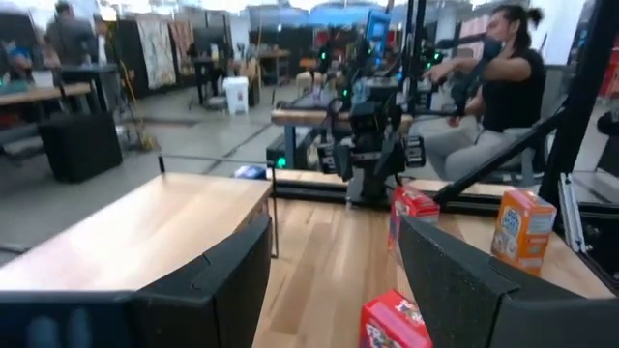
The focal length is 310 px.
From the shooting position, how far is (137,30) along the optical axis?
3965 mm

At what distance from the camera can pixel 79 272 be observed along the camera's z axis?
30.0cm

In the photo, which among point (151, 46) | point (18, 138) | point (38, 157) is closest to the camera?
point (18, 138)

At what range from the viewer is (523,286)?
6.1 centimetres

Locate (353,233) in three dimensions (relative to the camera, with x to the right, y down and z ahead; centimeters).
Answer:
(8.4, 11.4, 63.0)

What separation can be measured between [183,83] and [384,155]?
5.393 metres

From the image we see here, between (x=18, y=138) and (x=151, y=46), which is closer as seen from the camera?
(x=18, y=138)

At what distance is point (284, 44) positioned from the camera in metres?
4.629

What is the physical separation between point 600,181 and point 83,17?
543.9 cm

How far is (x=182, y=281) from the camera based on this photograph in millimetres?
61

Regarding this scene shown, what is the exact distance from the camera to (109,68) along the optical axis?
11.135 feet

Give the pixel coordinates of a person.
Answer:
(493,78)

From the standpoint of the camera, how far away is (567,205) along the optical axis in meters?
0.601

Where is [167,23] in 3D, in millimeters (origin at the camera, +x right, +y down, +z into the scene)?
(-1975, -2103, 4269)

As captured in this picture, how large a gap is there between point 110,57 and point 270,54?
6.840 ft

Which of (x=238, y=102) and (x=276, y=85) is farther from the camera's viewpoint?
(x=238, y=102)

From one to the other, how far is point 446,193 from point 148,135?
4.410 meters

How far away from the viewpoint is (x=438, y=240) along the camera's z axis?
85 mm
